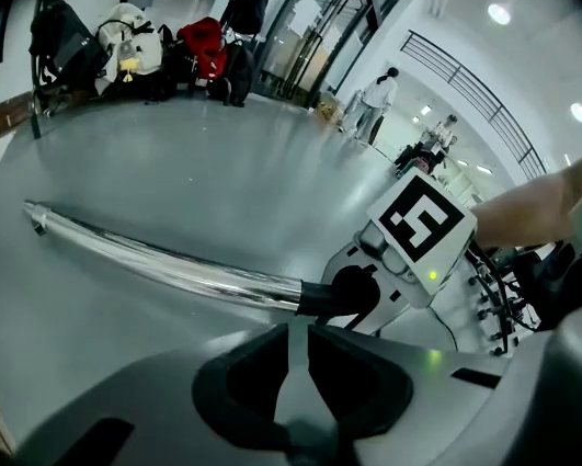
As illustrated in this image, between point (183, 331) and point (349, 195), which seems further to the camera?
point (349, 195)

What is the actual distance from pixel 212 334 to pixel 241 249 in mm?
149

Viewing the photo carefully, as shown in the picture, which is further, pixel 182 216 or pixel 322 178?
pixel 322 178

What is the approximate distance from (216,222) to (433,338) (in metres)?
0.668

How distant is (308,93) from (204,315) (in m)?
3.698

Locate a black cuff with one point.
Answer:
(347, 291)

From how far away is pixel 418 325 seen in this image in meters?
0.357

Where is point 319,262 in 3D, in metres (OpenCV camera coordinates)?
(0.061, 0.064, 0.350)

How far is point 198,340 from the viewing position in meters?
0.171

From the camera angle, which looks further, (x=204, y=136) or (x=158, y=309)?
(x=204, y=136)

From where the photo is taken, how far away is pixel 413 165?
194.2 cm

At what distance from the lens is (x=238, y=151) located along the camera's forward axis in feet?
1.742

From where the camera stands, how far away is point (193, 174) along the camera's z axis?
364mm

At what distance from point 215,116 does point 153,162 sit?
54.5 cm

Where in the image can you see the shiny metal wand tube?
(153, 258)

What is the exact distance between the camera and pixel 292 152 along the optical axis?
729mm

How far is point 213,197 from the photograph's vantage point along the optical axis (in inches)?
13.51

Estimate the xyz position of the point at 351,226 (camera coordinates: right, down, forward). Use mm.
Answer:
(193, -23, 513)

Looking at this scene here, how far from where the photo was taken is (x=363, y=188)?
0.872 m
